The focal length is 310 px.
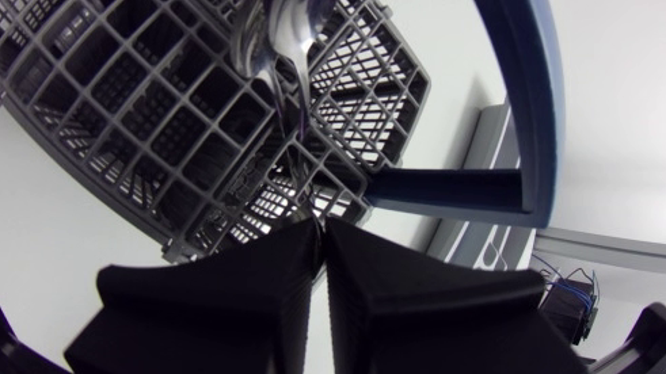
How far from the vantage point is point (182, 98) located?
99 millimetres

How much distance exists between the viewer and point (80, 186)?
0.160 m

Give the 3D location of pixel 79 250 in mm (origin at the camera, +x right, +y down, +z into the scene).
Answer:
(-180, 54, 163)

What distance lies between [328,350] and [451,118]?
1.069 feet

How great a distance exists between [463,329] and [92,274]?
238mm

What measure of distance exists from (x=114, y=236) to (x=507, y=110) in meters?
0.473

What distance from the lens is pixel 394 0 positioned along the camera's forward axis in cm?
30.0

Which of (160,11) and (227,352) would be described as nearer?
(227,352)

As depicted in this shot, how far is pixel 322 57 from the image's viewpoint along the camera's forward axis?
12.5 cm

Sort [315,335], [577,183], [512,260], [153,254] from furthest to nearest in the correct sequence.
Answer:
[577,183]
[512,260]
[315,335]
[153,254]

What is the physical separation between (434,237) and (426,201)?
0.950ft

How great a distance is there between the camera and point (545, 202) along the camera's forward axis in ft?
0.221

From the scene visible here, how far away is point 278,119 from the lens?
0.389 feet

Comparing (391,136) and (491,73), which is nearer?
(391,136)

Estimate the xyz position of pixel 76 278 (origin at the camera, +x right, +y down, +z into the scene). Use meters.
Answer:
(-0.187, 0.077, 0.162)

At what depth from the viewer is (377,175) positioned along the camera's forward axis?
14.3cm

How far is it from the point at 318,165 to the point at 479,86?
410 mm

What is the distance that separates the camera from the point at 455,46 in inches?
14.91

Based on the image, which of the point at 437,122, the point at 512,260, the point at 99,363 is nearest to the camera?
the point at 99,363

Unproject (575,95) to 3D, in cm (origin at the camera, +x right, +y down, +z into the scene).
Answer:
(57.7, -18.9, 53.3)

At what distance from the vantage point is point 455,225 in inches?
14.20

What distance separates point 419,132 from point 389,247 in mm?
296

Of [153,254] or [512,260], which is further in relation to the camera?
[512,260]
